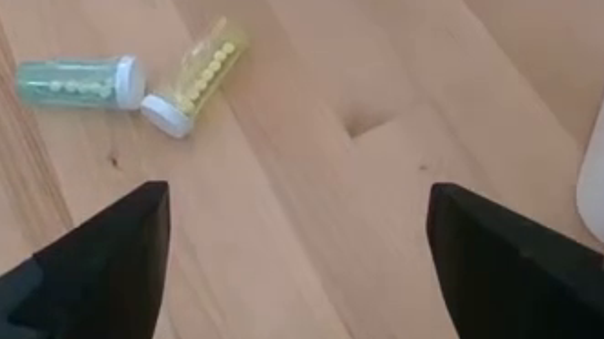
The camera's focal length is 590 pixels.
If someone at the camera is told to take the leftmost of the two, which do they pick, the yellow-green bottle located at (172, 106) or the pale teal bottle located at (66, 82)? The pale teal bottle
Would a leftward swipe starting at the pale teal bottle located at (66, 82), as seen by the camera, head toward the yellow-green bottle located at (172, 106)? No
